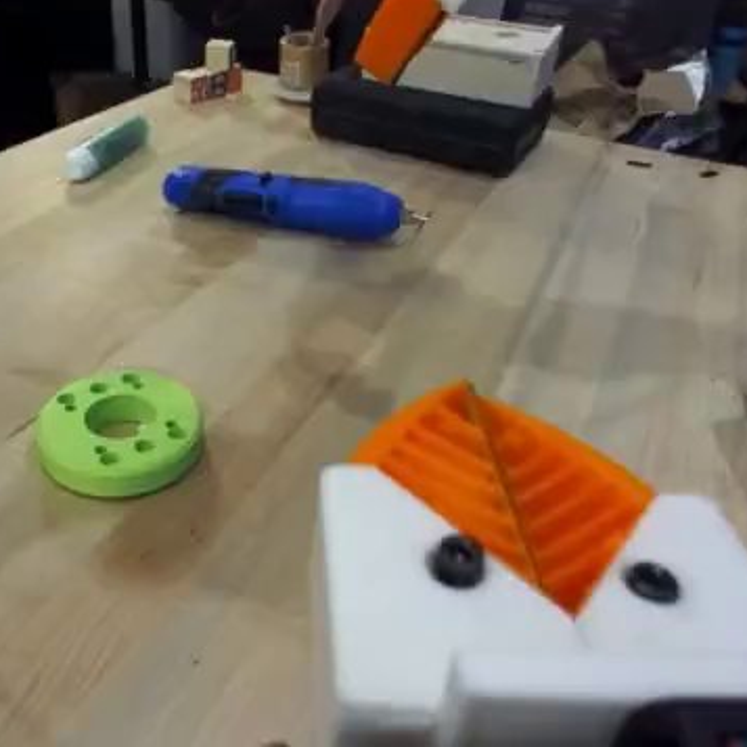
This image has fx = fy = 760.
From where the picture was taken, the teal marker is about 0.74 m away.
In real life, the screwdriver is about 0.23 m long.
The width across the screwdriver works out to 0.04 m.
